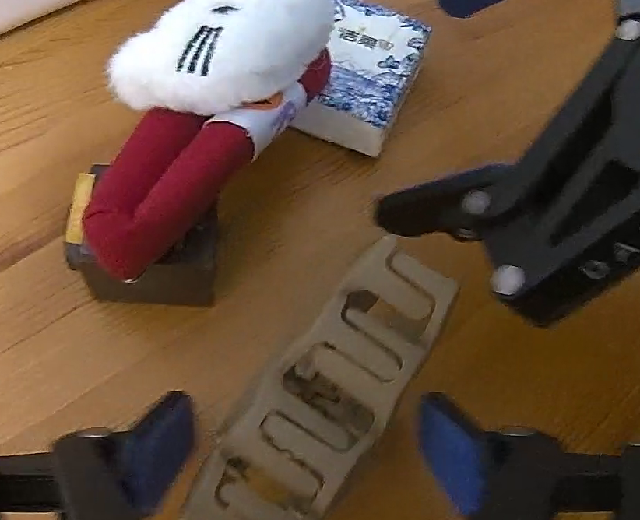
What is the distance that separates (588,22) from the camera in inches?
11.40

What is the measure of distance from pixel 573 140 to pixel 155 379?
138 millimetres

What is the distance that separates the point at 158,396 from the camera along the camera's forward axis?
173 mm

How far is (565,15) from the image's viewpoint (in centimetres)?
28.8

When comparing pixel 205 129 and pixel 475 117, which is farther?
pixel 475 117

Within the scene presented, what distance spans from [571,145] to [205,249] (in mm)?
103

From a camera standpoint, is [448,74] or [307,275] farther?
[448,74]

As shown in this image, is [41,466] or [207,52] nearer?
[41,466]

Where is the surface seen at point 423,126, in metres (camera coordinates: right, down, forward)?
(0.043, -0.055, 0.233)

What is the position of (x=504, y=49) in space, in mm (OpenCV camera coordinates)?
(91, -104, 264)

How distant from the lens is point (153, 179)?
0.152 metres

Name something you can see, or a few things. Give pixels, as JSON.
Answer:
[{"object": "tan slotted holder", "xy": [325, 402]}]

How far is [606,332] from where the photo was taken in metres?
0.205

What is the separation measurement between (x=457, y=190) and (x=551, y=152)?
28mm

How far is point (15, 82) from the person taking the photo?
21.4cm

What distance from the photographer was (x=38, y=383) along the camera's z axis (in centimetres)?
16.8

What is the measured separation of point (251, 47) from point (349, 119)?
6.4cm

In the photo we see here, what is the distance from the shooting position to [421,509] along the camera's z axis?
0.537 ft
